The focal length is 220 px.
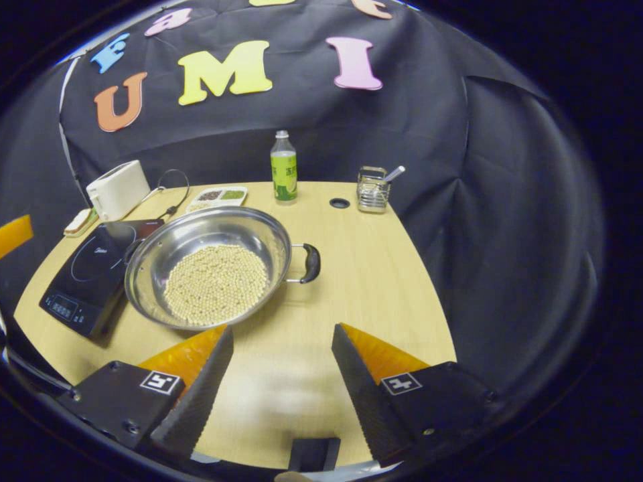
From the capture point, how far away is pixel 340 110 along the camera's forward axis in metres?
0.618

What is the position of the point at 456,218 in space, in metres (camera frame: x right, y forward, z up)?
(0.590, 0.788, 0.110)

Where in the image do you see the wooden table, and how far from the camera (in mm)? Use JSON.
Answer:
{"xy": [375, 281], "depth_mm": 363}

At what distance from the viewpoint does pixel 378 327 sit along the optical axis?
29.0 cm

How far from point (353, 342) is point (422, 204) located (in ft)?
2.894

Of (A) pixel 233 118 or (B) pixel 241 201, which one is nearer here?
(B) pixel 241 201

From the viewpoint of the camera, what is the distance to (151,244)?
30.4 centimetres

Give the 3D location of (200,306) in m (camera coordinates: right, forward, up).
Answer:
(-0.186, 0.281, -0.117)

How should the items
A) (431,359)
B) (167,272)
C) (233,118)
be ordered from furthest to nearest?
(233,118) > (167,272) > (431,359)

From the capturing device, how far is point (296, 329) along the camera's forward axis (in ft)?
0.921

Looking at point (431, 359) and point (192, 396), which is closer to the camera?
point (192, 396)

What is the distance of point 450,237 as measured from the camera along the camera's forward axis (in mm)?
836

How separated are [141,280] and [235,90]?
741 mm

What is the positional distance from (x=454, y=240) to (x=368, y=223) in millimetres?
565

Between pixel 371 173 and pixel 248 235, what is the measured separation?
1.172 feet

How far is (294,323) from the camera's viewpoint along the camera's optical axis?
0.949 ft

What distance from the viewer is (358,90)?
56.4 centimetres

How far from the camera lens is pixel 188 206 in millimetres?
505
